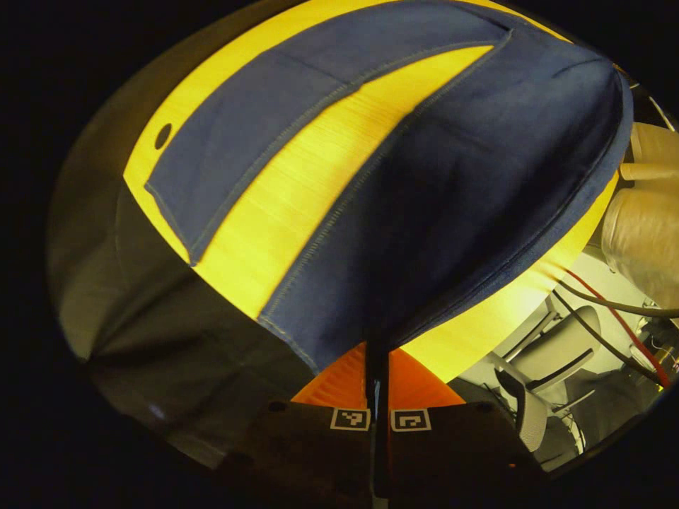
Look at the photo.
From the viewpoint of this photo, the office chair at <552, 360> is 30.3 cm away.
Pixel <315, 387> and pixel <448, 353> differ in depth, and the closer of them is pixel <315, 387>.
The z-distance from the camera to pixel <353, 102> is 16.7 cm.
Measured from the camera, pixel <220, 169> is 21.7 cm away.
